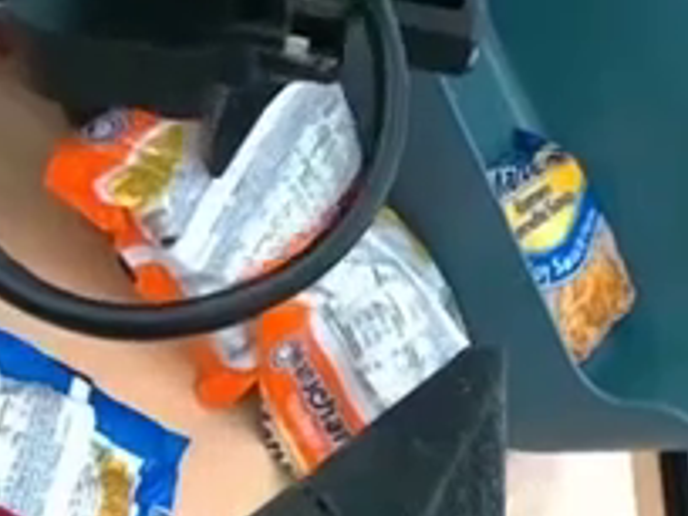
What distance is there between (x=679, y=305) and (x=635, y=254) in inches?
1.58

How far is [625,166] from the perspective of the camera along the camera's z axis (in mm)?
598

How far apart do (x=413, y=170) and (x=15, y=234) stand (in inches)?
6.49

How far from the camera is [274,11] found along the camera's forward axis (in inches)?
10.53

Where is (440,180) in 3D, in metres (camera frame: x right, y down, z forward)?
(0.042, -0.033, 0.463)

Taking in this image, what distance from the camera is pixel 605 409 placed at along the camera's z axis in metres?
0.456

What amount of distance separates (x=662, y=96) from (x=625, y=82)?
2.2 cm

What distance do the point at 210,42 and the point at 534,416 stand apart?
271 mm

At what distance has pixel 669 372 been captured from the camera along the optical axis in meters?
0.558

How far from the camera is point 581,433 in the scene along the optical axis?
0.479 metres

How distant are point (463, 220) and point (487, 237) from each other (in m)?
0.013

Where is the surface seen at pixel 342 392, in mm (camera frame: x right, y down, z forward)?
(1, 50, 417)

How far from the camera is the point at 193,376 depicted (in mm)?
415

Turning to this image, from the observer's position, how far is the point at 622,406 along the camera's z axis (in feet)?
1.476

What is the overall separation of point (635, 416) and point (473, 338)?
3.04 inches

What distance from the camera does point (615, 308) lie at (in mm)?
583

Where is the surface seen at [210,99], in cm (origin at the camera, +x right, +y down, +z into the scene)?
(-3.3, -4.2, 29.5)

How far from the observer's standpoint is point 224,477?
412 millimetres
